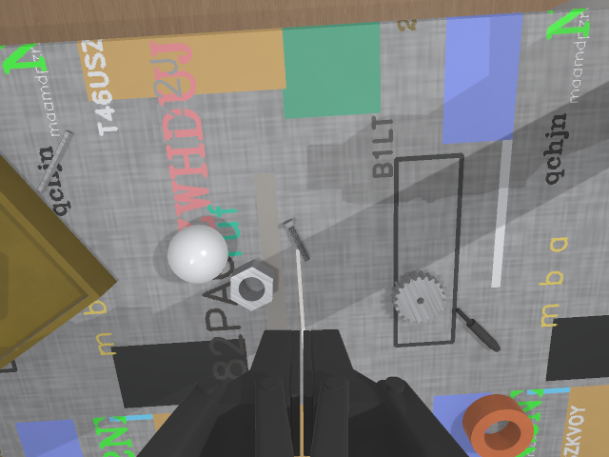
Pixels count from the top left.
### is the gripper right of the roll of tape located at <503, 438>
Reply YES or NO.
NO.

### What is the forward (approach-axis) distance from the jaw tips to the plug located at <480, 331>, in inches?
6.9 inches along the approach axis.

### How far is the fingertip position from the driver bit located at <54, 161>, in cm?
Around 25.4 centimeters to the driver bit located at <54, 161>.

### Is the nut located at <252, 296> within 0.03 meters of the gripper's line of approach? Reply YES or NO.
NO.

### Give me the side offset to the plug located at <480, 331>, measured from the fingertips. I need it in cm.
That's 14.8 centimeters to the right.

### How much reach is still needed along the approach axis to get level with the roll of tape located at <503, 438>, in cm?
Approximately 17.9 centimeters.

